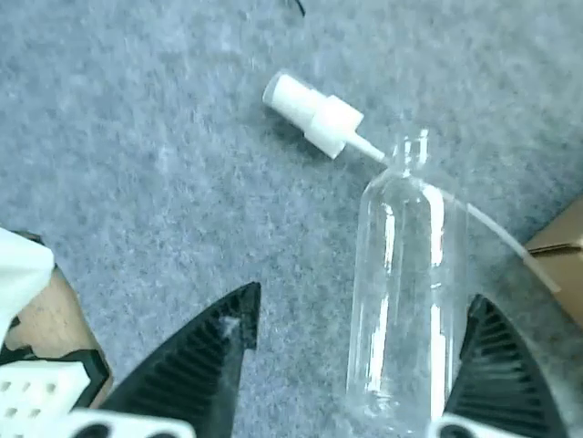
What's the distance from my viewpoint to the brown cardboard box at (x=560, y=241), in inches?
5.9
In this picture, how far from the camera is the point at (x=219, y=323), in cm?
10.7
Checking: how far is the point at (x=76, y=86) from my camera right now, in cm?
19.6
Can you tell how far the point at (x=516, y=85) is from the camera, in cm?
19.5
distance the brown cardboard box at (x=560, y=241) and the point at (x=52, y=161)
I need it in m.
0.215
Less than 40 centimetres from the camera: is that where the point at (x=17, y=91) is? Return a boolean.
True
